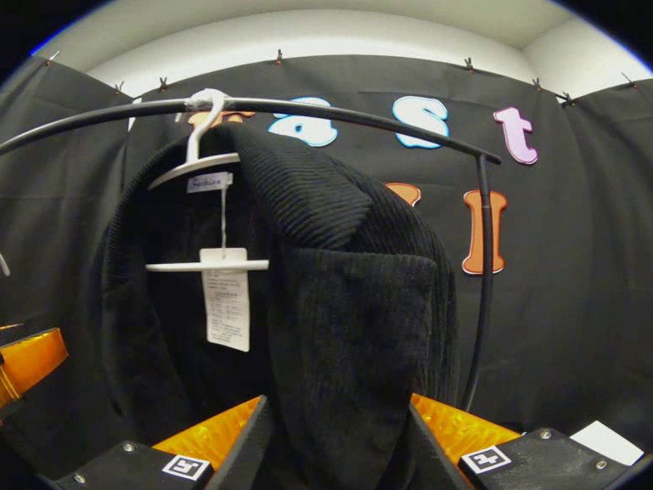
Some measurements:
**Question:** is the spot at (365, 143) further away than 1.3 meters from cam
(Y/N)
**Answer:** N

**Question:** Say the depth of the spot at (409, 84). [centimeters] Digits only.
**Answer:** 88.0

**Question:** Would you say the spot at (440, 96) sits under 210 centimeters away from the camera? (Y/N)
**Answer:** Y

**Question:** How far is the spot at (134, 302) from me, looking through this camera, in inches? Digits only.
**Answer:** 7.8

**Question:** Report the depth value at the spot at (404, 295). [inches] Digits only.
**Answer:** 4.2

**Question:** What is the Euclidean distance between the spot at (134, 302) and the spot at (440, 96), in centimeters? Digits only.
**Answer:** 117.3

